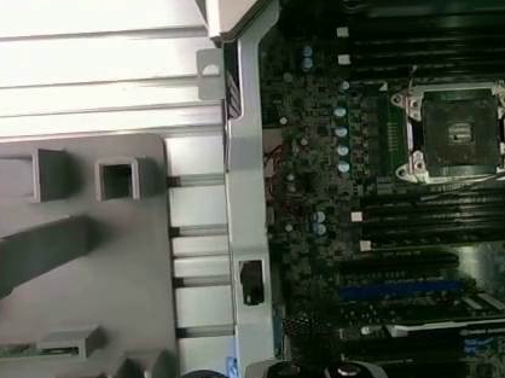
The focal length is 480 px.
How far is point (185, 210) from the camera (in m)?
0.379
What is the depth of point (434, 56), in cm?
36.4
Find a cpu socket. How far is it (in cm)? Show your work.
Pixel: (465, 127)
Edge pixels: (458, 85), (463, 179)
Size in pixels = sqrt((463 - 458)^2 + (179 - 85)^2) = 94 px
Physical size ≈ 7.2 cm
Depth = focal length * physical size / size in pixels = 480 * 7.2 / 94 = 36.8 cm
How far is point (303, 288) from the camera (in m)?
0.360
